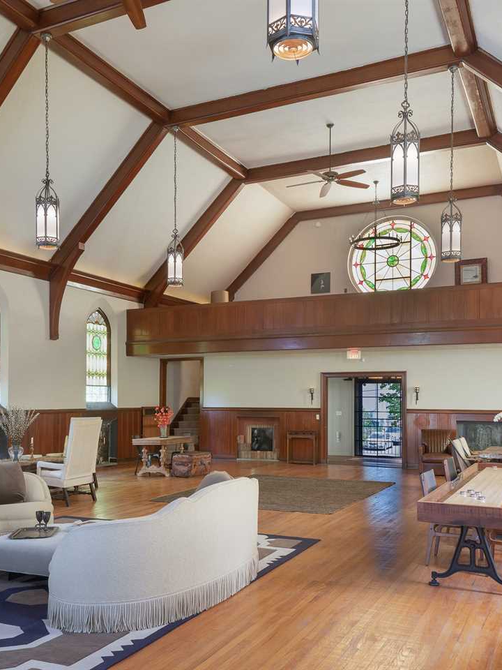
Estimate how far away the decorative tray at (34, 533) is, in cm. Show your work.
Opposite edges: (8, 535), (58, 531)
Actual size ≈ 38.8 cm
Size in the image = √((58 − 8)² + (535 − 531)²) = 50 px
Focal length ≈ 640 px
Depth = focal length × actual size ÷ size in the image = 640 × 38.8 ÷ 50 = 496.6 cm
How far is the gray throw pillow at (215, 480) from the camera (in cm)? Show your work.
Opposite edges: (196, 489), (232, 477)
Actual size ≈ 31.5 cm
Size in the image = √((232 − 196)² + (489 − 477)²) = 38 px
Depth = focal length × actual size ÷ size in the image = 640 × 31.5 ÷ 38 = 530.5 cm
